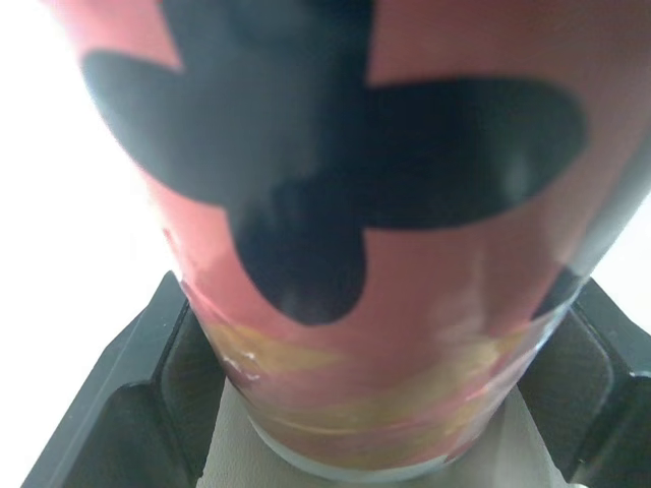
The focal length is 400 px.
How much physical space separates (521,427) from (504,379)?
2.5 cm

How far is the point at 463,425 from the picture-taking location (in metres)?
0.063

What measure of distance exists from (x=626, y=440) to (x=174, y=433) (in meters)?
0.066

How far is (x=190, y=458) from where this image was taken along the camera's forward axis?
6.3cm

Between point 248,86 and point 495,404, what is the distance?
0.062m

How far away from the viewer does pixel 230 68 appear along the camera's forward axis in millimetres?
37

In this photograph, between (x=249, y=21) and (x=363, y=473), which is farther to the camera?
(x=363, y=473)

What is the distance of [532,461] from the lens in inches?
2.92

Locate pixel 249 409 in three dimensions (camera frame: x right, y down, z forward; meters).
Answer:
(-0.014, 0.029, 0.069)

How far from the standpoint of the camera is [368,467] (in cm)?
6.5

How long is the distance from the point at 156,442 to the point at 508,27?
69 mm

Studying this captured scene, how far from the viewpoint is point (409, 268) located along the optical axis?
0.048 m

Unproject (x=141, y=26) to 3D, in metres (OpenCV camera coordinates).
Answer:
(-0.017, -0.020, 0.037)

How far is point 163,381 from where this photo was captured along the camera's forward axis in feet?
0.186

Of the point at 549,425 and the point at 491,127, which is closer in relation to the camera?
the point at 491,127

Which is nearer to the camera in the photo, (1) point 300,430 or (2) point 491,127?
(2) point 491,127

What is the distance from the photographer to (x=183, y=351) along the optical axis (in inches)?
2.41

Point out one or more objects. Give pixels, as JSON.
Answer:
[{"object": "tube wall", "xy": [365, 254]}]
